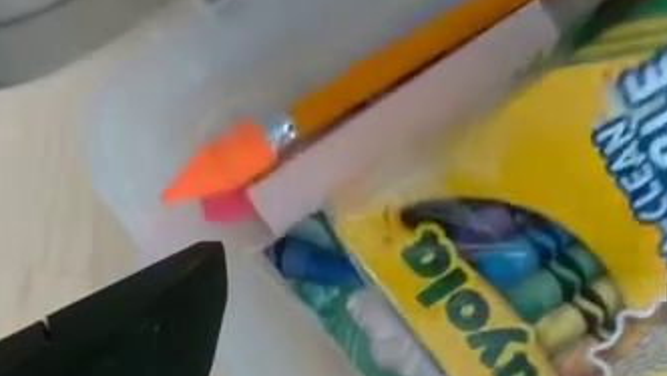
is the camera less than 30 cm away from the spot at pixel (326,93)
yep
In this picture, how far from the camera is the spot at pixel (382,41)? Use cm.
15.4 cm
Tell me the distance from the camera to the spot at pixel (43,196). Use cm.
16.1 cm
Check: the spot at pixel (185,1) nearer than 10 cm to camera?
nope
